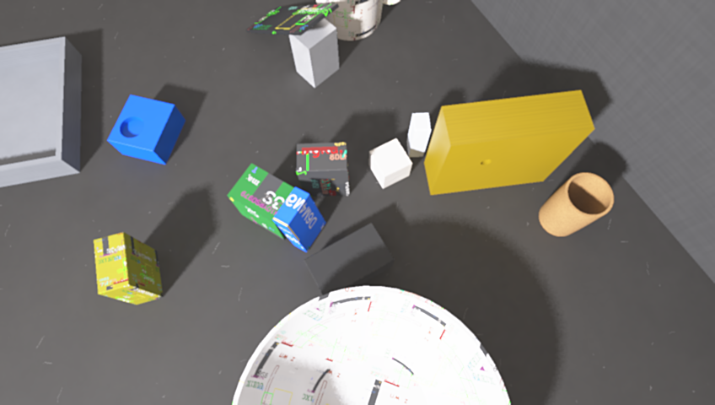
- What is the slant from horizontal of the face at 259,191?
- 0°
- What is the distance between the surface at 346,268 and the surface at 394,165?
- 14 cm
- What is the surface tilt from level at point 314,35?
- 0°
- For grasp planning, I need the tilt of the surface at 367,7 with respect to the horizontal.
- 88°
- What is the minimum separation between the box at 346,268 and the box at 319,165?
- 6 cm
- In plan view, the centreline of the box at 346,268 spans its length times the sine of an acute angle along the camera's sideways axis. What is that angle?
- 61°
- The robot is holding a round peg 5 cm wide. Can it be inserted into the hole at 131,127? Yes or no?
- No
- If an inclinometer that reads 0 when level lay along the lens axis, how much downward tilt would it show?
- 70°
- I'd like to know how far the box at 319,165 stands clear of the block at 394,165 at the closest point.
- 3 cm
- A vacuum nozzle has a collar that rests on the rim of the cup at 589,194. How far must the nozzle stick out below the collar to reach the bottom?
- 8 cm
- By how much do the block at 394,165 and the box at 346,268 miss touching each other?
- 6 cm
